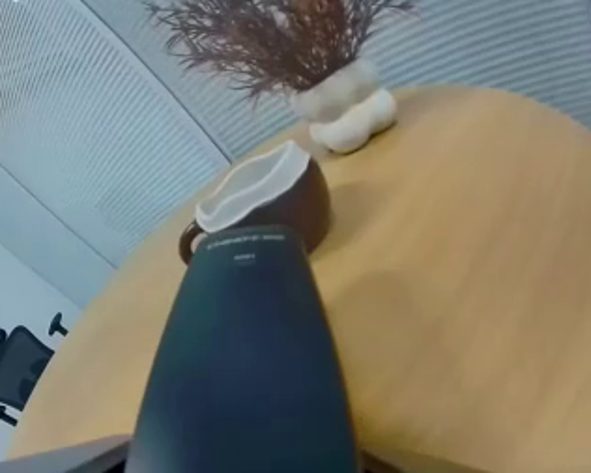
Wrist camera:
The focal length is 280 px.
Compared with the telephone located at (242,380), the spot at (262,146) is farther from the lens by 589 mm.
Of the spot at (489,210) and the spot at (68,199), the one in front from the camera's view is the spot at (489,210).
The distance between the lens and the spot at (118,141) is 861 mm.
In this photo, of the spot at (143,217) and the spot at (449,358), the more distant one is the spot at (143,217).
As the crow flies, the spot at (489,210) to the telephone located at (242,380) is 153 mm.
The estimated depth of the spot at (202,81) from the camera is 727 mm.
